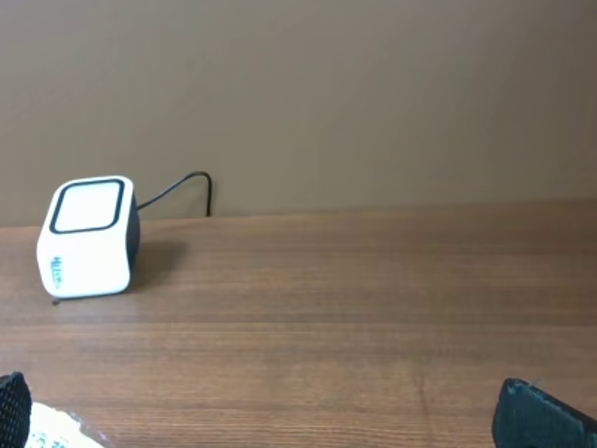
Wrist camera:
Out of pixel (32, 200) and pixel (264, 360), the one further from the camera is pixel (32, 200).
The camera is separated from pixel (191, 244) by 567 mm.
In camera coordinates, pixel (428, 423) has a depth of 320 mm.
In this image, the depth of pixel (310, 270) is roughly 502 mm.
From the viewpoint of this photo, pixel (530, 45) is 542 mm away.
The actual distance between pixel (32, 200) and pixel (264, 360) is close to 443 mm.
